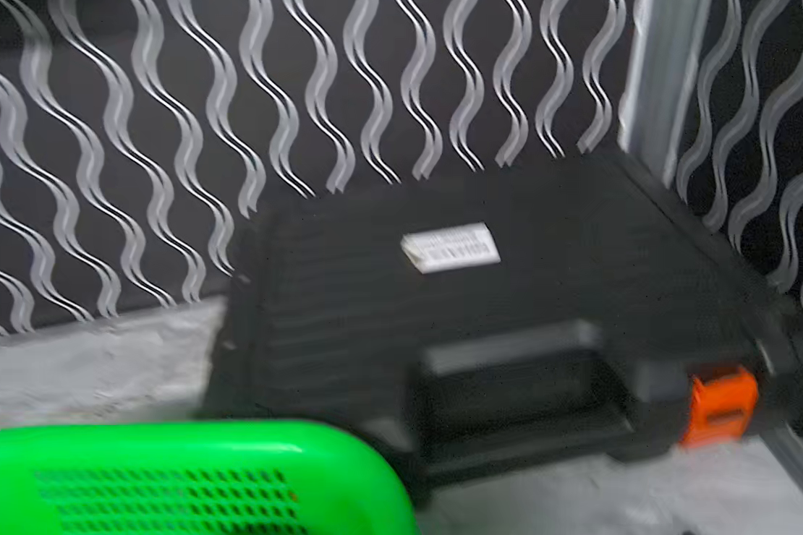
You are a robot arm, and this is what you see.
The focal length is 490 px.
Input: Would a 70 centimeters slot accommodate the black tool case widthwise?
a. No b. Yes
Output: b
